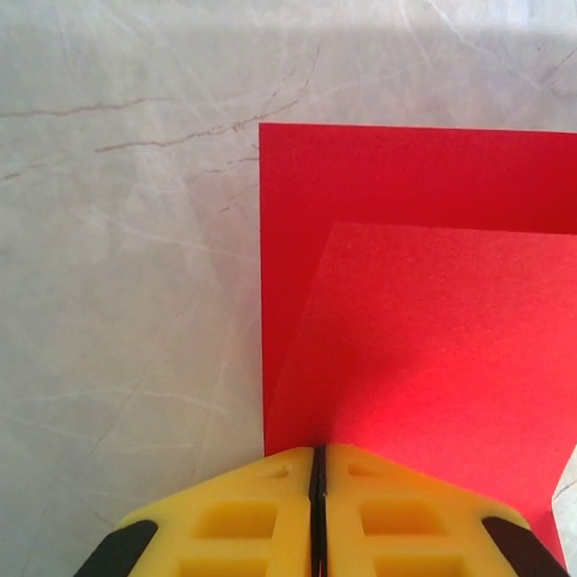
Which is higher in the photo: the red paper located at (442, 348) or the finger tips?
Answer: The red paper located at (442, 348) is higher in the photo.
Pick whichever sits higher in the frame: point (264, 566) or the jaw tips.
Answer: The jaw tips are higher in the frame.
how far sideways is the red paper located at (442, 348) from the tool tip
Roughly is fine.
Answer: Approximately 1 inch to the right.
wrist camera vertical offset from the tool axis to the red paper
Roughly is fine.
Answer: Jog 1 inch up.
